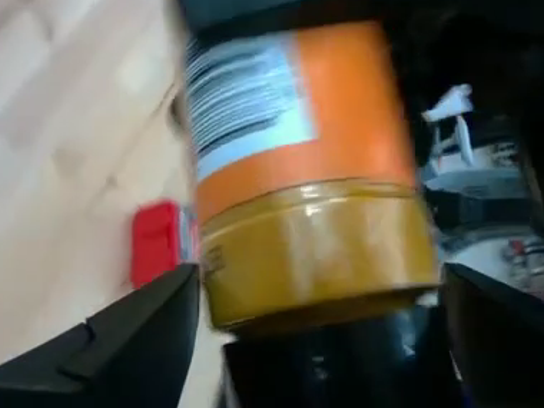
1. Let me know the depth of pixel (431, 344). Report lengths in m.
0.082 m
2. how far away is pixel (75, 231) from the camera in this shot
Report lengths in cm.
33.0 cm
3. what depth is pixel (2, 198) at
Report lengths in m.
0.292 m
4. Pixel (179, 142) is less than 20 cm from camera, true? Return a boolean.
false
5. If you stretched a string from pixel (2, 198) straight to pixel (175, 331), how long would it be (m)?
0.255 m
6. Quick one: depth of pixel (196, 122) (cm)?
9.4 cm
